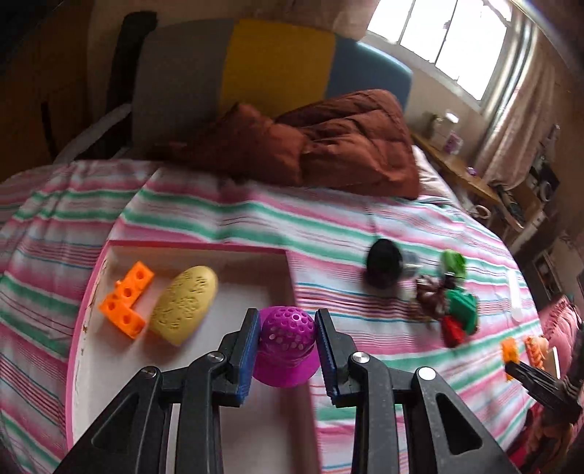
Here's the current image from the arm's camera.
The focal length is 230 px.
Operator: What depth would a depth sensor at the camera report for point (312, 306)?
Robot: approximately 0.215 meters
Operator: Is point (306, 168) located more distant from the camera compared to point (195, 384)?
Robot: yes
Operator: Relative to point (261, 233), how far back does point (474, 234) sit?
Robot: approximately 0.181 meters
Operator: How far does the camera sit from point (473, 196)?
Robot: approximately 0.826 meters
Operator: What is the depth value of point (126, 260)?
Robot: approximately 0.185 meters
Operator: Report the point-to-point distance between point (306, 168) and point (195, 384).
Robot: approximately 0.319 meters
